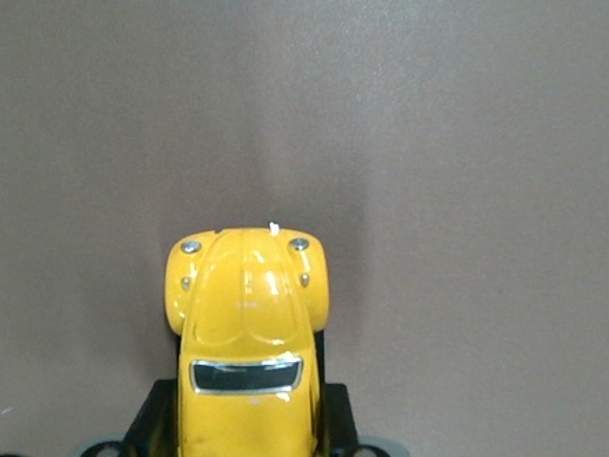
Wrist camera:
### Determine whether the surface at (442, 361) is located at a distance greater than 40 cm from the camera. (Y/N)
N

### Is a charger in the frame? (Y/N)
N

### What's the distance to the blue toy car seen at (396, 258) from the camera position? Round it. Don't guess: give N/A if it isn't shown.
N/A

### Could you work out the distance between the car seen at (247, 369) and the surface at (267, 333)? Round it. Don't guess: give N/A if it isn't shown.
About 1 cm, straight-line.

